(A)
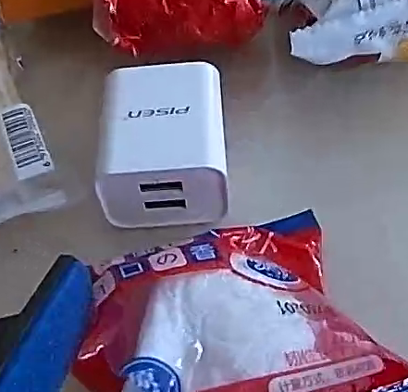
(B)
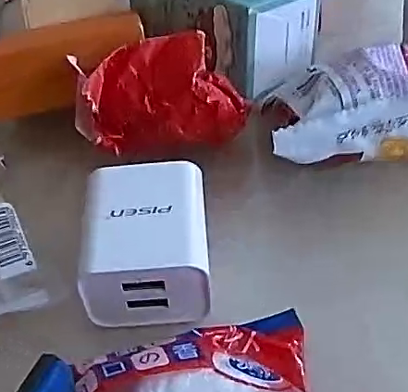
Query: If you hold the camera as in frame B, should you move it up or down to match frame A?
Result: down
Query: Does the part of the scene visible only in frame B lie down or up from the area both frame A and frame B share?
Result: up
